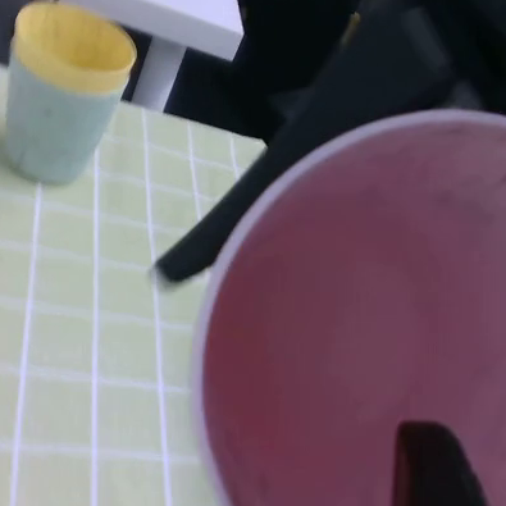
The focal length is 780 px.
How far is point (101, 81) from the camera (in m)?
0.46
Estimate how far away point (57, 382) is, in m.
0.39
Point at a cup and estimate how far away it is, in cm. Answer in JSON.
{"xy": [53, 92], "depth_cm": 45.4}
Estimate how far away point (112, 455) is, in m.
0.38
